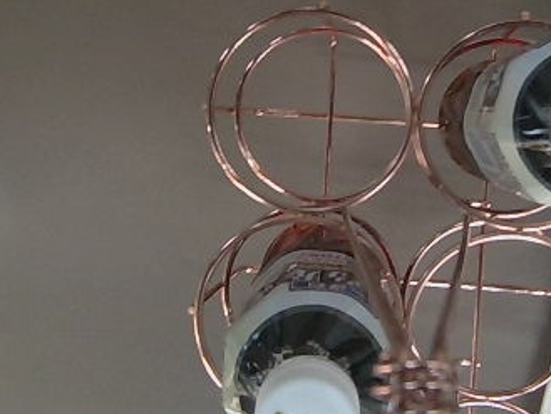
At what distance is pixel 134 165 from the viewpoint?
20.32 inches

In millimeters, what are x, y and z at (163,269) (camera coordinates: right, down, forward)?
(-74, 41, 535)

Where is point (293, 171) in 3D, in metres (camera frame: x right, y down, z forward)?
(0.012, -0.023, 0.503)

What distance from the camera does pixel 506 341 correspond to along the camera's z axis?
518mm

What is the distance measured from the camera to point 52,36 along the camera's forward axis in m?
0.498

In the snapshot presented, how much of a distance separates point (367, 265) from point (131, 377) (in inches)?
11.99

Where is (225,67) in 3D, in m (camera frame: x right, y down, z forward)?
(-0.032, -0.088, 0.490)

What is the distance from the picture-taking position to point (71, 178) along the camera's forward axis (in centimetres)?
52.5

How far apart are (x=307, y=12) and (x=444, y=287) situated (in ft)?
0.656

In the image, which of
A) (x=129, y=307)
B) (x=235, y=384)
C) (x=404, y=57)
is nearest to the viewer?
(x=235, y=384)

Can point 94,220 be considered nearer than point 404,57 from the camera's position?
No

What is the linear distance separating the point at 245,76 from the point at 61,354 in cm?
23.6

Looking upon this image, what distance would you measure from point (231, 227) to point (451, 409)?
0.323 meters

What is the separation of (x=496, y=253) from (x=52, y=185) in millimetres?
294

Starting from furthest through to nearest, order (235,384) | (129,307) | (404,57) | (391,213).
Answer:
1. (129,307)
2. (391,213)
3. (404,57)
4. (235,384)

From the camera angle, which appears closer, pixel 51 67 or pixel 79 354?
pixel 51 67

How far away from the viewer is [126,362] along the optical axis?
55.9 centimetres

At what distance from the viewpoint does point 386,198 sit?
501mm

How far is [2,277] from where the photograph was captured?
0.552m

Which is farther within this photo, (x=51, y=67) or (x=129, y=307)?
(x=129, y=307)

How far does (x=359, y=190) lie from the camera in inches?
19.74

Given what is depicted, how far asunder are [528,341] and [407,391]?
1.111 feet

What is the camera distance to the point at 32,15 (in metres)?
0.496
